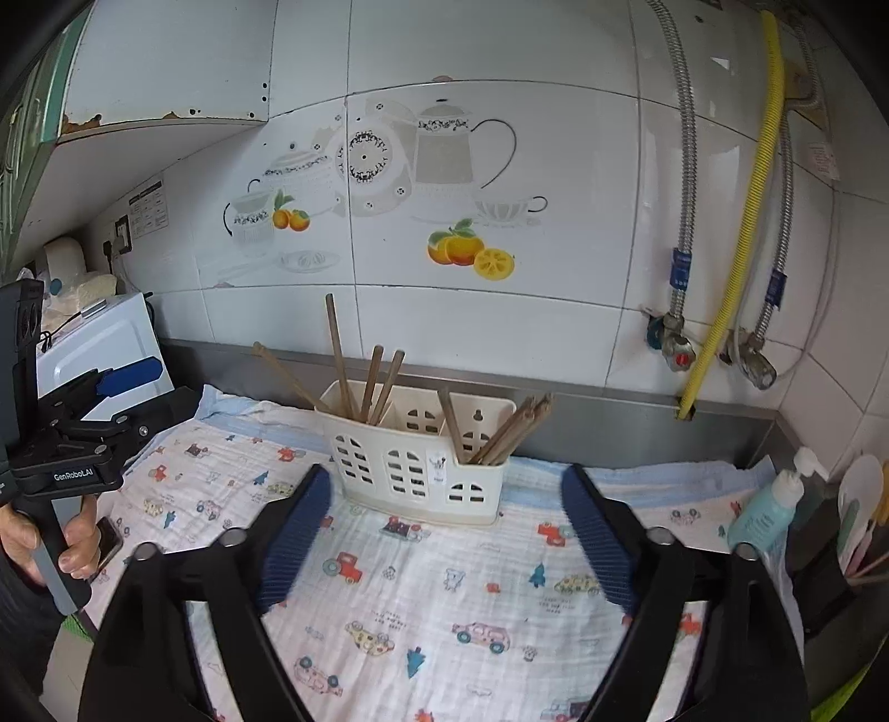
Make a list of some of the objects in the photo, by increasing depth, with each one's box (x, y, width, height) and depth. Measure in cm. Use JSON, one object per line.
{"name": "wooden chopstick", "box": [490, 394, 62, 71], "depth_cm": 19.9}
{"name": "wooden chopstick", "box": [480, 408, 54, 57], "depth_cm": 22.1}
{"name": "metal valve", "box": [646, 313, 50, 59], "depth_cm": 32.1}
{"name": "white plastic utensil holder", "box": [318, 381, 198, 144], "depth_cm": 32.3}

